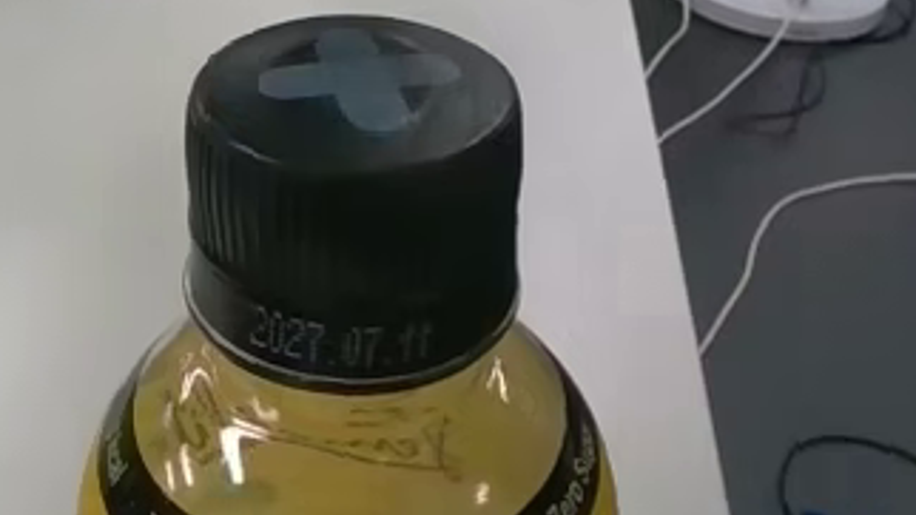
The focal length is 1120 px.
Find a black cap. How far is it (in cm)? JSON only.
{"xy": [331, 203], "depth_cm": 9.1}
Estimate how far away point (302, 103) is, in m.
0.096
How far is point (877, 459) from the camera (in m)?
1.324
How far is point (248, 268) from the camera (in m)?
0.097
